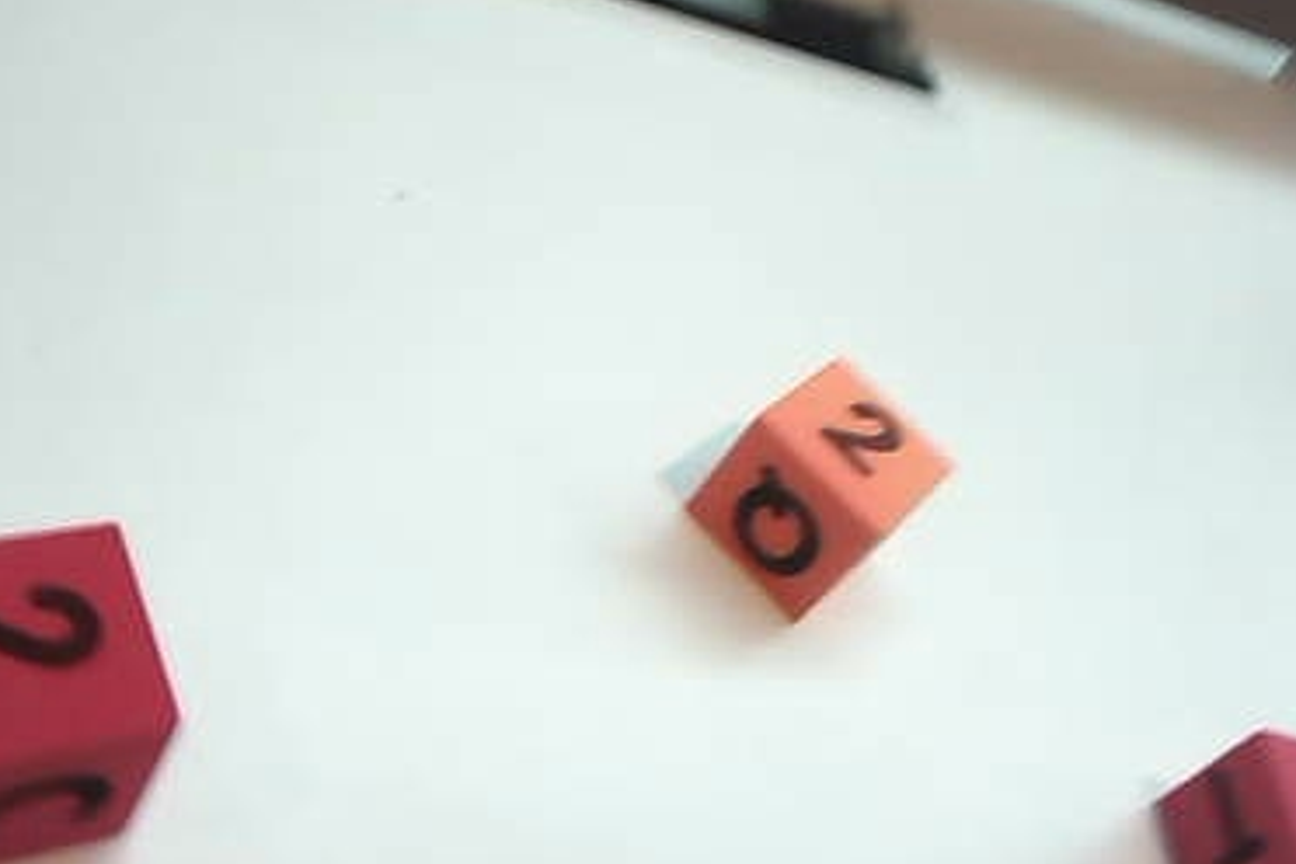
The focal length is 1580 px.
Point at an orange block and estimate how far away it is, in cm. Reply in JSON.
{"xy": [827, 472], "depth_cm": 46.6}
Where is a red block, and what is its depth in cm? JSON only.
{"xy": [8, 702], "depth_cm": 31.1}
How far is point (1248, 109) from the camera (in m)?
0.930
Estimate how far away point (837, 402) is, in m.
0.491
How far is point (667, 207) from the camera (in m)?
0.610
